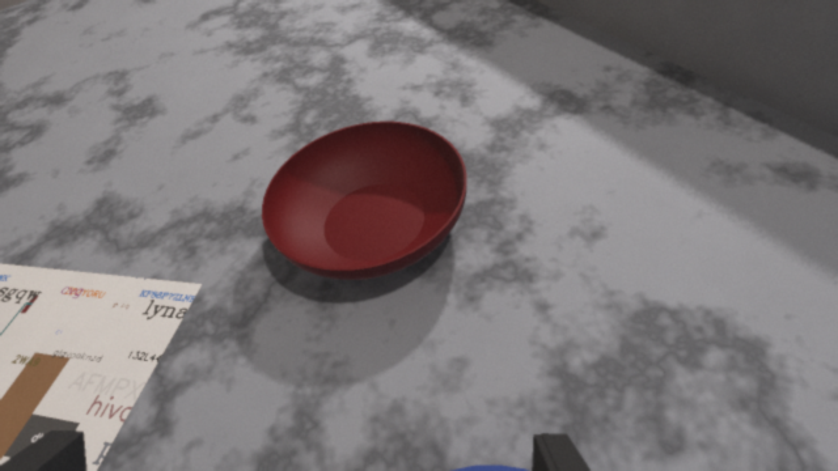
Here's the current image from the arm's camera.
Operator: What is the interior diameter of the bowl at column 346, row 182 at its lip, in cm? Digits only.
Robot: 12.0
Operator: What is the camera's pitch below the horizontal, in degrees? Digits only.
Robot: 49
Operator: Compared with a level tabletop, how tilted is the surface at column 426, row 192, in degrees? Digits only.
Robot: 26
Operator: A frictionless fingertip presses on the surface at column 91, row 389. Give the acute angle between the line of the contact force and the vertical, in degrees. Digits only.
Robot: 0
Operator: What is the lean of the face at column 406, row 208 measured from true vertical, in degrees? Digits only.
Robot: 90
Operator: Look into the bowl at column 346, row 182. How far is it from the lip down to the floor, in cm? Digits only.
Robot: 3.0
